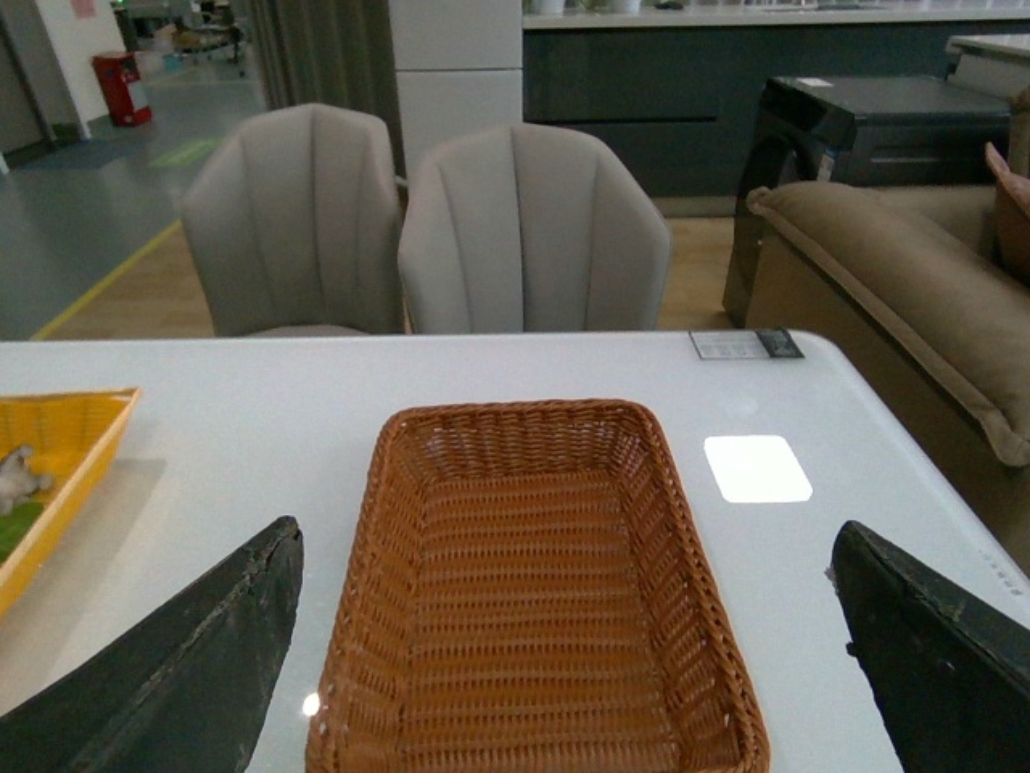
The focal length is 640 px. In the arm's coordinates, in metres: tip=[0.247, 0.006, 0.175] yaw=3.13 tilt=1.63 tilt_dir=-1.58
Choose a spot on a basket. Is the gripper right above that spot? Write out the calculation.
Basket: at (531, 615)
Spot straight below the gripper: below the picture
Gap right in the picture ≈ -0.007 m
Gap up in the picture ≈ 0.267 m
Picture right, in the arm's axes = (cos(yaw), sin(yaw)) = (cos(3.13), sin(3.13)) = (-1.000, 0.012)
Picture up, in the arm's axes = (-sin(yaw), cos(yaw)) = (-0.012, -1.000)
Move = gap right × picture right + gap up × picture up = -0.007 × (-1.000, 0.012) + 0.267 × (-0.012, -1.000) = (0.004, -0.267) m
New position = tip + move = (0.247, 0.006) + (0.004, -0.267) = (0.251, -0.261) m
Length of the move = √(0.004² + (-0.267)²) = 0.267 m
Lined up (within 0.02 m)? 0.267 ≥ 0.02, so no
